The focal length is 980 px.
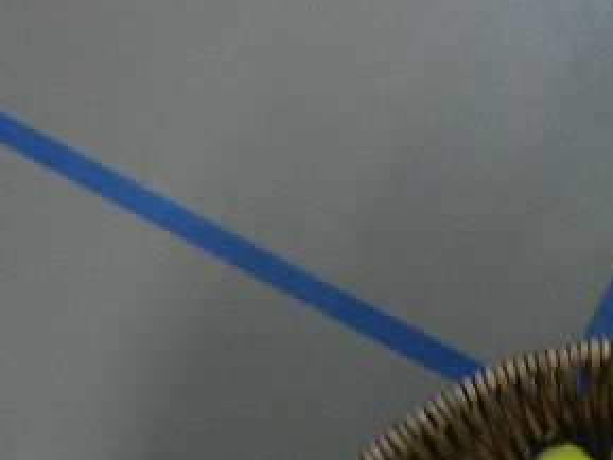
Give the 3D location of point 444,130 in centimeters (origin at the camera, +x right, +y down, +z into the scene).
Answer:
(4.9, -3.5, 34.2)

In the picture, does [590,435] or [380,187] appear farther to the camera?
[380,187]

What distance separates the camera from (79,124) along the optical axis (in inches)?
14.08

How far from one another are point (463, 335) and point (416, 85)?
90 mm

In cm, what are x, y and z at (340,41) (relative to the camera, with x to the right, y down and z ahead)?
(1.2, -6.8, 35.1)

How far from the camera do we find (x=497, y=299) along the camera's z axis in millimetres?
333

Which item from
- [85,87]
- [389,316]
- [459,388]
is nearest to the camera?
[459,388]

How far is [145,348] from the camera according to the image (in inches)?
13.56

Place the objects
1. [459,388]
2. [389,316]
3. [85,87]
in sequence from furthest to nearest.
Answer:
[85,87]
[389,316]
[459,388]

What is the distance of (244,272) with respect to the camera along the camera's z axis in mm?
344

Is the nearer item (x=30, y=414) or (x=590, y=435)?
(x=590, y=435)

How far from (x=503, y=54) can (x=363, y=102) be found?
0.053 metres

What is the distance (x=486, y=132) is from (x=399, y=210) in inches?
1.64

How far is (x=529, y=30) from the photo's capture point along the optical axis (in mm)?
344

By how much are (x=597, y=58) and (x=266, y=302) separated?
0.145 m

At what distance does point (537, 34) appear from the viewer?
0.343 metres

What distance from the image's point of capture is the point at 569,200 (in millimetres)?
334

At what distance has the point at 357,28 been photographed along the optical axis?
0.351 m

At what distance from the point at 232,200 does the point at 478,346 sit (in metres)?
0.100

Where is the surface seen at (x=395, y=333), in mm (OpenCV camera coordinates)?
(31, 36, 335)

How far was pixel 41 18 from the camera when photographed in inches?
14.36

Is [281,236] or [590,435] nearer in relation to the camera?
[590,435]

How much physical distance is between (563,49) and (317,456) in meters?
0.166
